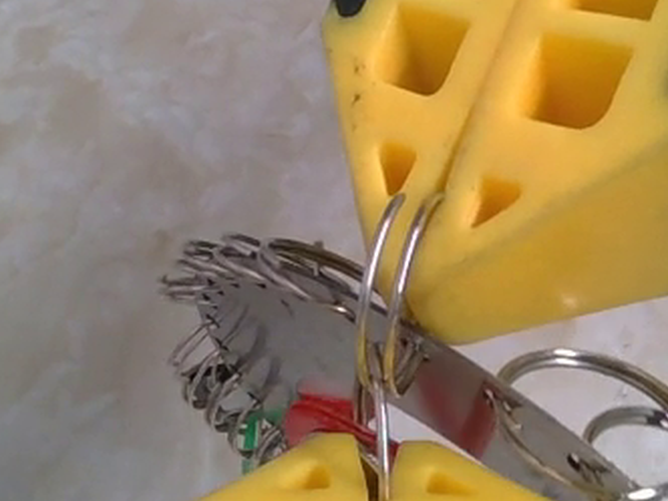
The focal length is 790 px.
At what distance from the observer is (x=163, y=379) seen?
35.5 cm

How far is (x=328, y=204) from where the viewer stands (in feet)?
1.31

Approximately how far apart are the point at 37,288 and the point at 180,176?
0.293 ft

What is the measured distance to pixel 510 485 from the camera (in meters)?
0.08

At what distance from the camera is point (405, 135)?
3.55 inches

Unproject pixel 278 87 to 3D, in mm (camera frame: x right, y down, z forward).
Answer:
(-31, -93, 448)

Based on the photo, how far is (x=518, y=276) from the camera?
0.09 metres

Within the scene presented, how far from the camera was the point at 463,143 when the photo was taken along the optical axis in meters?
0.09

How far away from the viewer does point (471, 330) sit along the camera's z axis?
3.71 inches

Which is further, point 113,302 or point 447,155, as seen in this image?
point 113,302

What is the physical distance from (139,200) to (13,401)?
114 mm

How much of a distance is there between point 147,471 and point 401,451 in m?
0.27

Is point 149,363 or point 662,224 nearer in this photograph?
point 662,224

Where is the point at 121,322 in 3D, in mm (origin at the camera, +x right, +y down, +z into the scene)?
(-97, 33, 372)

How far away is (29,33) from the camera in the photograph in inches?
19.26

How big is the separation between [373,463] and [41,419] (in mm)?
298

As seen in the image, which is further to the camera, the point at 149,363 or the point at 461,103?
the point at 149,363
